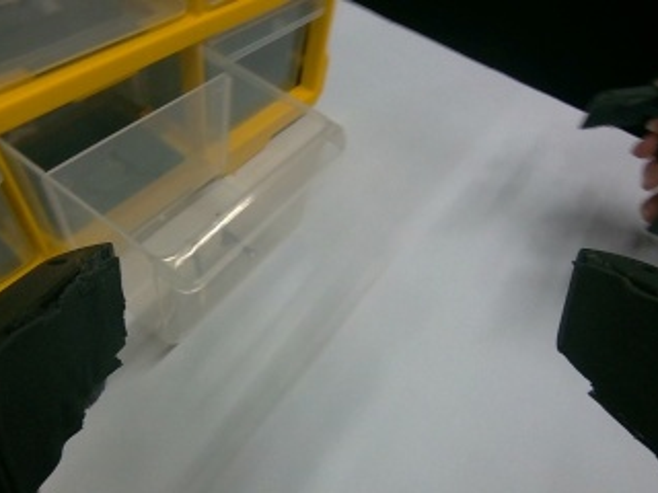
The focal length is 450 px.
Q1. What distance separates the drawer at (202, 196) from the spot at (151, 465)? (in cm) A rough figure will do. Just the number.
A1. 17

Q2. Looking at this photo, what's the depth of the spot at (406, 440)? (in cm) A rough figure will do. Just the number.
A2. 24

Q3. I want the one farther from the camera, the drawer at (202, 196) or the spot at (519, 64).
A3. spot at (519, 64)

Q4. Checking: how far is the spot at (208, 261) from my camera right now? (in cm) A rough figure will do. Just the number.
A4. 17

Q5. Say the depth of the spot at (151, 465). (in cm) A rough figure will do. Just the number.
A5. 21

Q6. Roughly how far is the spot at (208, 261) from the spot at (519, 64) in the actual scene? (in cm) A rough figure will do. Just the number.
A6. 55

